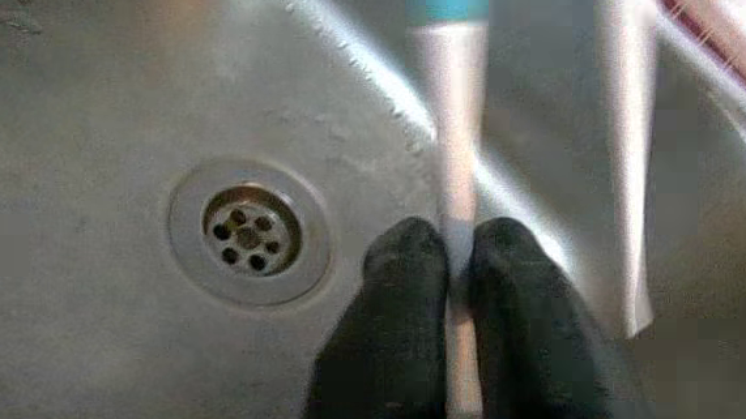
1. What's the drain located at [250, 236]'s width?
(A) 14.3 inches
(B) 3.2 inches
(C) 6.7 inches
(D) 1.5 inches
B
